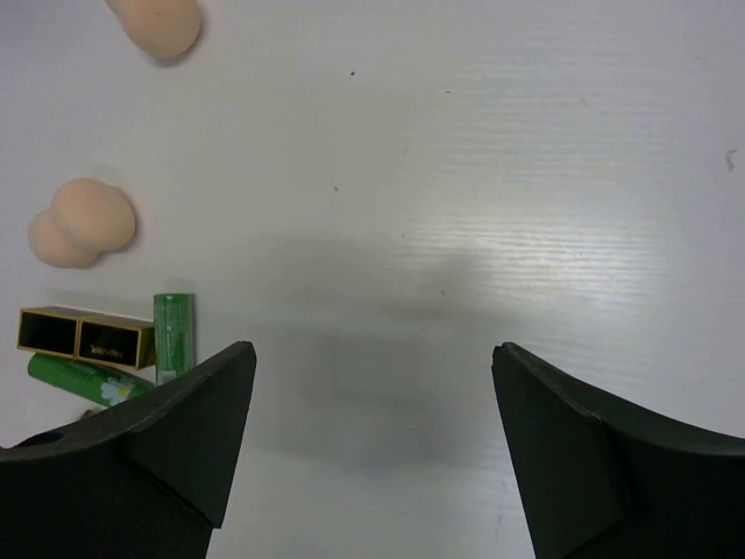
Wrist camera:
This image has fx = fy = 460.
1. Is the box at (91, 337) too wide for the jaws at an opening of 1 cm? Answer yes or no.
Yes.
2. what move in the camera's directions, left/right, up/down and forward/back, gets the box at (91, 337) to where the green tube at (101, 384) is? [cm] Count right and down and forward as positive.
0.2, 2.6, 0.5
